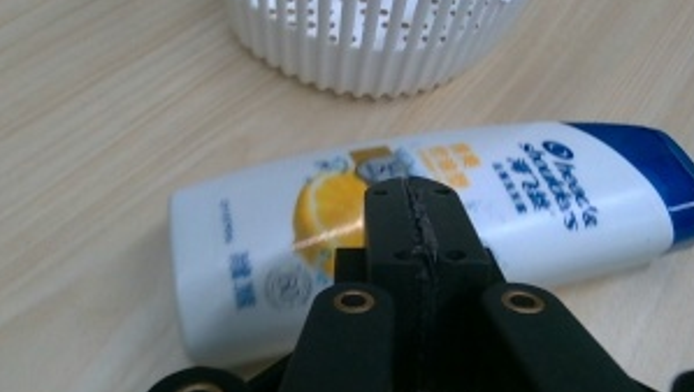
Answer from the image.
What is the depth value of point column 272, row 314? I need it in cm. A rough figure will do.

13 centimetres

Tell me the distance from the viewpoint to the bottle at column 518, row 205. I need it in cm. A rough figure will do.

15 centimetres

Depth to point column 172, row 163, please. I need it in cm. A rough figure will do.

18 centimetres

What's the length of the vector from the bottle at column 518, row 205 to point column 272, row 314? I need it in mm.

76 millimetres

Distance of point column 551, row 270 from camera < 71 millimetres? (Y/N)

N

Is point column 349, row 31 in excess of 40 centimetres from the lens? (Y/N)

N

